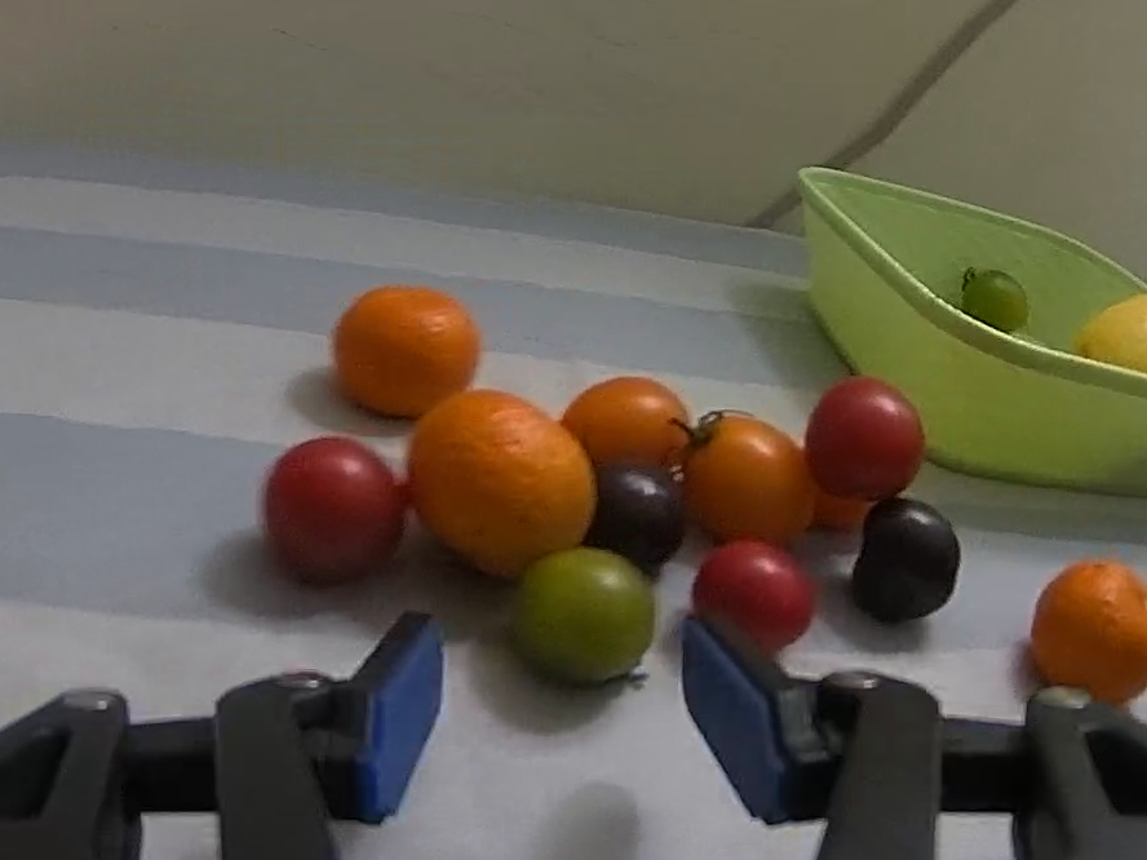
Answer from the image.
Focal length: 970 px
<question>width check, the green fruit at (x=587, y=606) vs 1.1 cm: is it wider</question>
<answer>Yes.</answer>
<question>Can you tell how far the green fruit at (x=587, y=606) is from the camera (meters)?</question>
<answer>0.18 m.</answer>
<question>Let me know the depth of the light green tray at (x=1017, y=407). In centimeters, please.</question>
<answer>28 cm.</answer>
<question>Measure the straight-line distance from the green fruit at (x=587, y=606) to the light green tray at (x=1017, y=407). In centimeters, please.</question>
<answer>17 cm.</answer>
